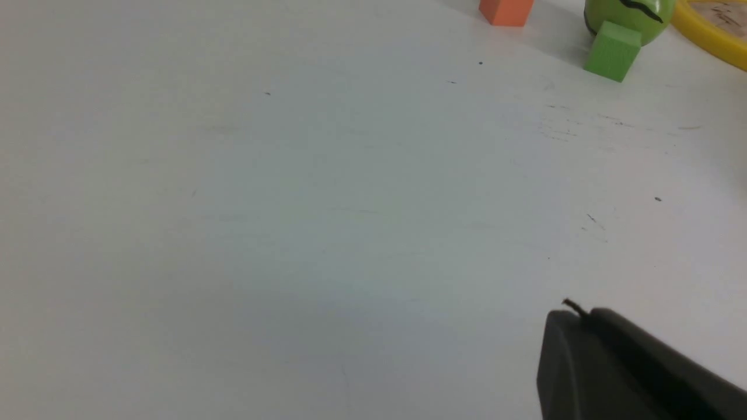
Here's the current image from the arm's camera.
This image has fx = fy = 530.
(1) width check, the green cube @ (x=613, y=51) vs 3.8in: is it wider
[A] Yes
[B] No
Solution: B
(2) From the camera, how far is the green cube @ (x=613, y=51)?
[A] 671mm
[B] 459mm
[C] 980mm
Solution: B
